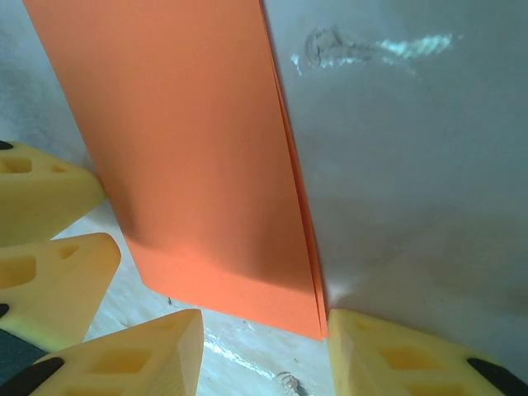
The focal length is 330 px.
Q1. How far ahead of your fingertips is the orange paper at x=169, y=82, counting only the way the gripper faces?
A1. 2.7 centimetres

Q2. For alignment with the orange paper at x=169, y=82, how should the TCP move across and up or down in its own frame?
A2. Left: 2.7 centimetres, then up: 6.3 centimetres

